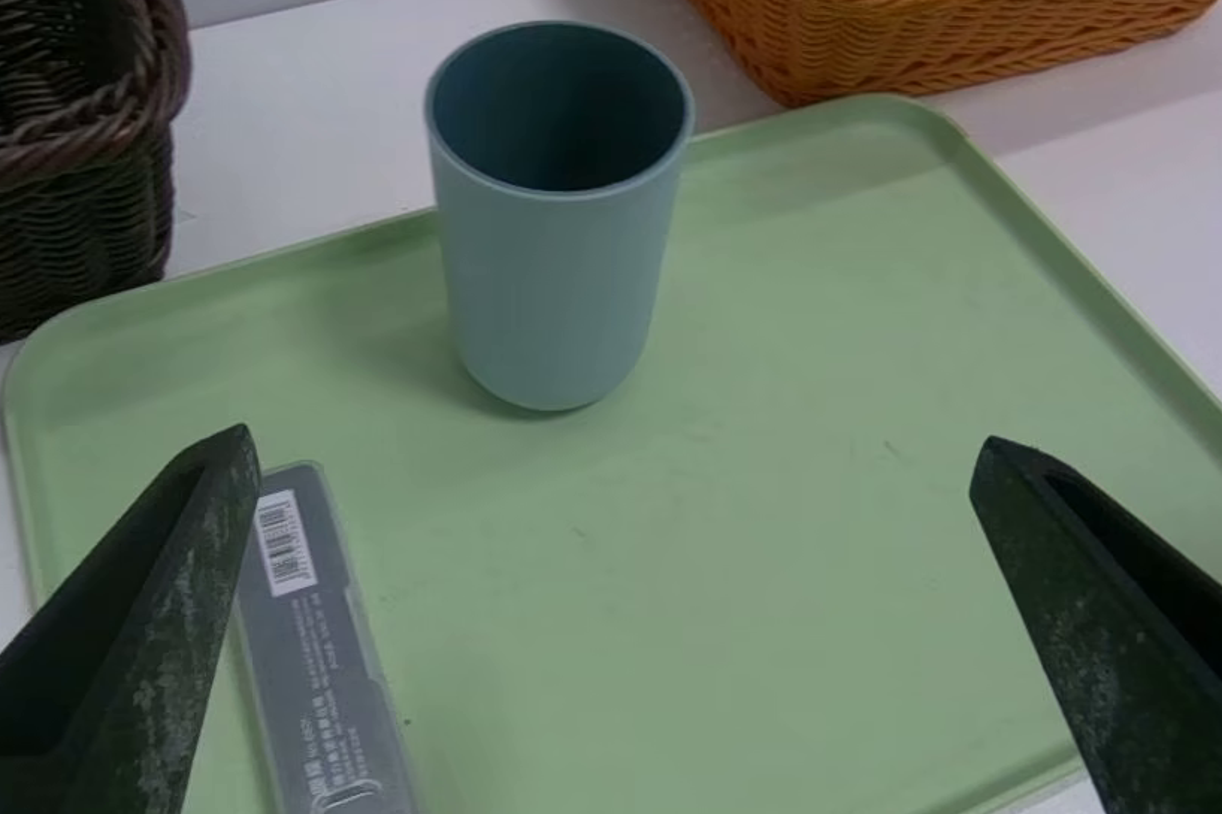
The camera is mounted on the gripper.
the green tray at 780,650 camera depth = 28.8 cm
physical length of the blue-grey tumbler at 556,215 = 11.4 cm
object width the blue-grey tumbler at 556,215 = 6.4 cm
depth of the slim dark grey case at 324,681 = 26.4 cm
